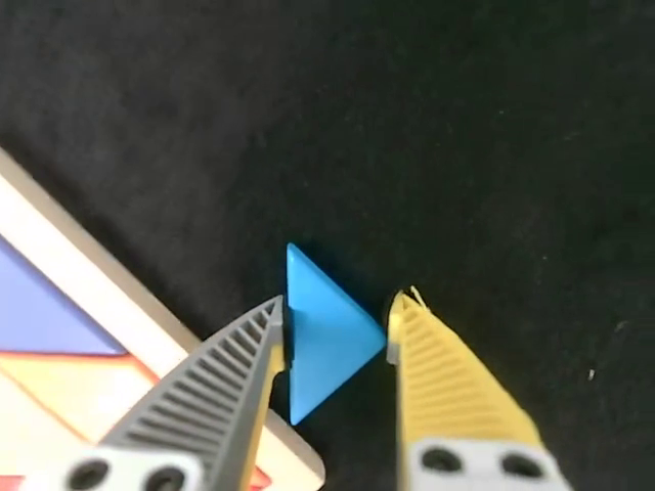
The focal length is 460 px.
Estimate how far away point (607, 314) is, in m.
0.115
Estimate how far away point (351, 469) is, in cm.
12.8
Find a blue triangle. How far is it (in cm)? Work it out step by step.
Location: (328, 338)
Opposite edges: (290, 334), (383, 331)
Apparent span = √((383 − 290)² + (334 − 331)²) = 93 px
Real span ≈ 2.2 cm
Depth = focal length × real span ÷ apparent span = 460 × 2.2 ÷ 93 = 10.9 cm
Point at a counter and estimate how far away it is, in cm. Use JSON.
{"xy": [460, 123], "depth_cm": 10.2}
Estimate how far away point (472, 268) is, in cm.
11.1
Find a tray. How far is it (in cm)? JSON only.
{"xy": [112, 307], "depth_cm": 10.7}
